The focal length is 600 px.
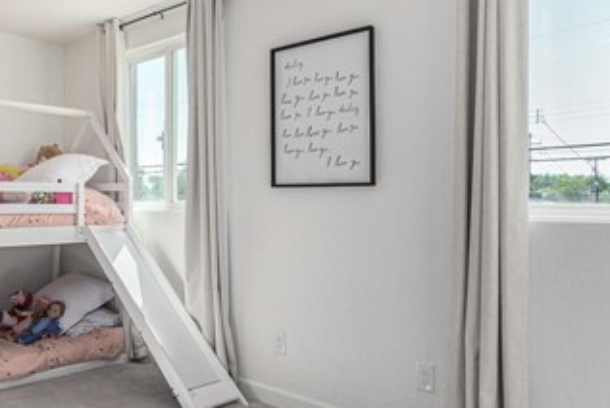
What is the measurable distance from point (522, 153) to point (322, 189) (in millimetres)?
950

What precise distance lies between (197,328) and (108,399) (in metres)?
0.60

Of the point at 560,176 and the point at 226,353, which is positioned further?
the point at 226,353

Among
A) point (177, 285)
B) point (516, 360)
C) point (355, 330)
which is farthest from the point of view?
point (177, 285)

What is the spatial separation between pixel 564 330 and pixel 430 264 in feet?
1.74

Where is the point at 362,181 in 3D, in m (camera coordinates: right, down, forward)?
(0.24, -0.10, 2.80)

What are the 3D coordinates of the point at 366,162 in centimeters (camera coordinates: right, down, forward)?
(26, -19, 279)

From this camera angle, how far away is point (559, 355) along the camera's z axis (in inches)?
91.9

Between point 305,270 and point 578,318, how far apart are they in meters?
1.19

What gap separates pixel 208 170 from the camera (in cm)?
328

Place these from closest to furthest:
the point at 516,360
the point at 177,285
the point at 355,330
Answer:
the point at 516,360, the point at 355,330, the point at 177,285

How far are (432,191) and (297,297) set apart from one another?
879mm

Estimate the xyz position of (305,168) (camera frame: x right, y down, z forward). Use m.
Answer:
(-0.02, -0.18, 3.00)

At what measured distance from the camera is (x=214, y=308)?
3266 mm

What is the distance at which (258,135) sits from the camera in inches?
126

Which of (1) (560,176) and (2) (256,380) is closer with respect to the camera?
(1) (560,176)

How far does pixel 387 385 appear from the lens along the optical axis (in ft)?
9.00

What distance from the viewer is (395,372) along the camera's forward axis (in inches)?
107

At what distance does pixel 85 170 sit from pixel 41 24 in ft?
4.36

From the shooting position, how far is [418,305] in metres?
2.65

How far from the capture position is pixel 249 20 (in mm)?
3235

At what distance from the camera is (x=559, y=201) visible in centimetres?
243
